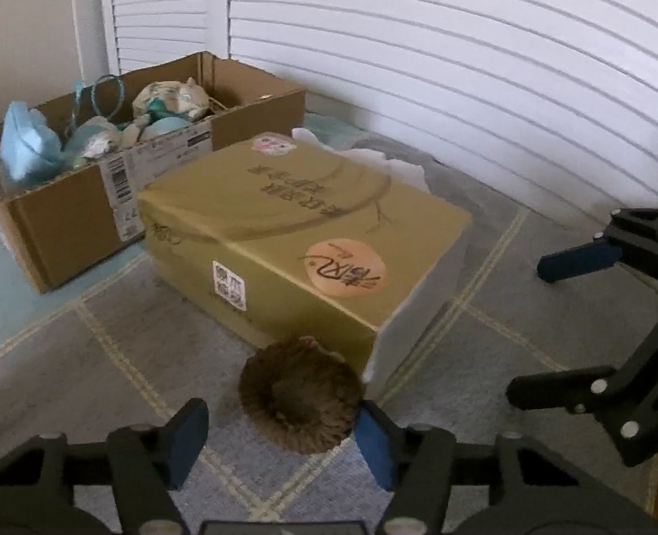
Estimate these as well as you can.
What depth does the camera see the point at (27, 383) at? 16 centimetres
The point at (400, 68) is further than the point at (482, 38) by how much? 6 centimetres
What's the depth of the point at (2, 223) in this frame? 18 centimetres
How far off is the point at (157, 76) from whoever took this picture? 31 centimetres
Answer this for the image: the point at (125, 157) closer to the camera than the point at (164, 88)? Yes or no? yes
